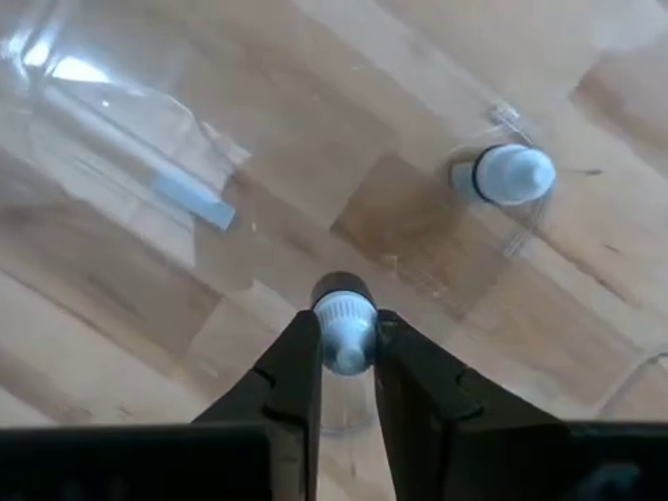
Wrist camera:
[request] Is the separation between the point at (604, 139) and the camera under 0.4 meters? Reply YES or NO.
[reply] YES
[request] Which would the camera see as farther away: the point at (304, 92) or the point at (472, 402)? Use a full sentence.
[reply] Of the point at (304, 92) and the point at (472, 402), the more distant from the viewpoint is the point at (304, 92).
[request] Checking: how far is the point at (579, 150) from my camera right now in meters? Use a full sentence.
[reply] The camera is separated from the point at (579, 150) by 0.18 meters.
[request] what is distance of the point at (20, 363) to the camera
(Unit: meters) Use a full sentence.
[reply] The distance from the camera to the point at (20, 363) is 0.18 meters.
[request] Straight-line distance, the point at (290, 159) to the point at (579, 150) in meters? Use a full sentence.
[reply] The segment joining the point at (290, 159) and the point at (579, 150) has a length of 0.11 meters.
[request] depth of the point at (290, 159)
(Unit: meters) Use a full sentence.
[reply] From the viewpoint of this photo, the point at (290, 159) is 0.17 meters away.
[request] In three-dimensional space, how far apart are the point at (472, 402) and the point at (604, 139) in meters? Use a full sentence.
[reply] A straight line from the point at (472, 402) to the point at (604, 139) would be 0.15 meters long.
